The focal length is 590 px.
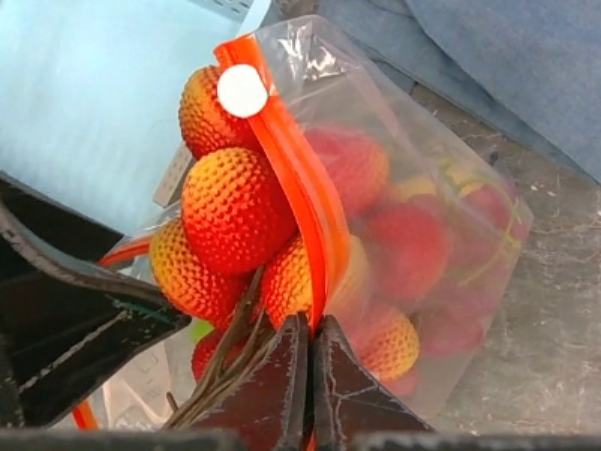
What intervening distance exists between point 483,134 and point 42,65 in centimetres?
34.7

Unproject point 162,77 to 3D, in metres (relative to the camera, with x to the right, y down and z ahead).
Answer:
(-0.102, -0.110, 0.443)

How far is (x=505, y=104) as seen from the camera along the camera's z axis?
13.82 inches

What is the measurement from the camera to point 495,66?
0.351m

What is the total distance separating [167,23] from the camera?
44.8 centimetres

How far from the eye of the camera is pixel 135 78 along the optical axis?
45.0 centimetres

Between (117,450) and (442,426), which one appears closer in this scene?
(117,450)

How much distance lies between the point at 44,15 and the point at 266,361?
0.468 meters

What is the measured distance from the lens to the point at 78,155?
17.96 inches

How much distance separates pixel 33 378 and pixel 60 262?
4.5cm

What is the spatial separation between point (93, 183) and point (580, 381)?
0.362 meters

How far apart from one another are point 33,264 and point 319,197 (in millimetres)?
88

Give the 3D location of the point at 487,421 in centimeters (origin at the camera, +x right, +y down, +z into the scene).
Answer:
(11.2, 11.8, 34.1)

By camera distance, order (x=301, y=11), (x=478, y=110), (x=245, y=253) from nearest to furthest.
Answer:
(x=245, y=253)
(x=478, y=110)
(x=301, y=11)

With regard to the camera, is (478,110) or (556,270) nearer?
(556,270)

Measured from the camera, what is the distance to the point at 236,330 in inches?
7.54

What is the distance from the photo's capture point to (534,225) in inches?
13.78

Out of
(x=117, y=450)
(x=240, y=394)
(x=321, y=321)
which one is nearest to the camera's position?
(x=117, y=450)

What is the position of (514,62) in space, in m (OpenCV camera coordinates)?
(0.128, -0.097, 0.348)

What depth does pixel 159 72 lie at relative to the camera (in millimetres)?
444

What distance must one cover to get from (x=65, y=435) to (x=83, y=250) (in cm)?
23.1

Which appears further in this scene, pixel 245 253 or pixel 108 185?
pixel 108 185

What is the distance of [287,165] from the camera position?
0.465ft
